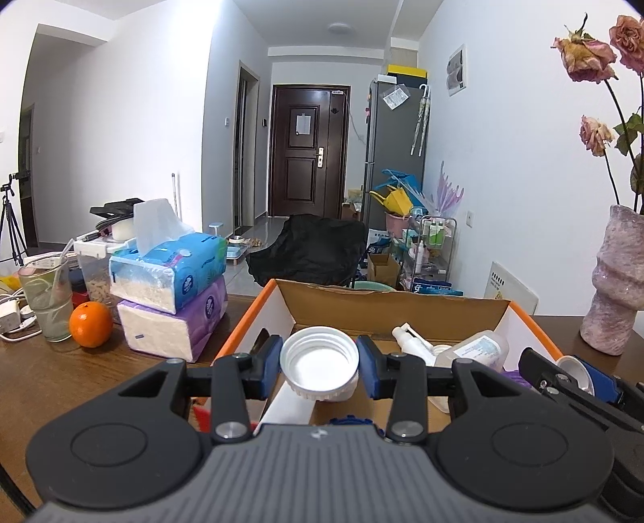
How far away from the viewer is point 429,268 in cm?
192.0

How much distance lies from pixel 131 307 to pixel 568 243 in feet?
3.750

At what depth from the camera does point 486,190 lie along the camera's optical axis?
140.5 centimetres

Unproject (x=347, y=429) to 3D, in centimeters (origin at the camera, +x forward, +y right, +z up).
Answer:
(6.0, 0.6, -3.6)

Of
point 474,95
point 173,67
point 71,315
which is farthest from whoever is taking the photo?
point 173,67

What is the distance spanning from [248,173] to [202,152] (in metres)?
1.346

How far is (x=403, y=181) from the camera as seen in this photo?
2.343m

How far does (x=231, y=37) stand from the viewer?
7.665 ft

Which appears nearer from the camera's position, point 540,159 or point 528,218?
point 540,159

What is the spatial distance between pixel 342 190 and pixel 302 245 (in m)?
3.030

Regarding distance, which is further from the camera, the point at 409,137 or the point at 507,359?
the point at 409,137

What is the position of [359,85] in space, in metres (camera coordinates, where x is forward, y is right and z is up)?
(3.849, 0.572, 2.702)

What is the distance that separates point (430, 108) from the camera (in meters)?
2.429

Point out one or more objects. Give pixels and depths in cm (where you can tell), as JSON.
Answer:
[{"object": "drinking glass", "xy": [46, 300]}, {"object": "white jar lid", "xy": [320, 364], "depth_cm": 14.0}, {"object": "clear pump bottle", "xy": [471, 348]}, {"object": "open cardboard box", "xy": [387, 308], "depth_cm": 37.7}]

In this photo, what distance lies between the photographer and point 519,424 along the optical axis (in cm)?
5.3

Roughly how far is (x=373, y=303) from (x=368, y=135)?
267.9cm

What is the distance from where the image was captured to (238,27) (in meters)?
2.413

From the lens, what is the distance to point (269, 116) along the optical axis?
13.495 ft
